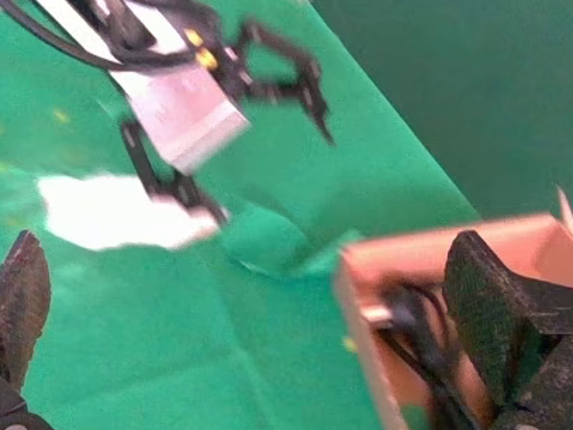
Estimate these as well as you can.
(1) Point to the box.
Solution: column 387, row 274
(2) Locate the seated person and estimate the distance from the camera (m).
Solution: I'd need a view that shows the seated person, and this one doesn't.
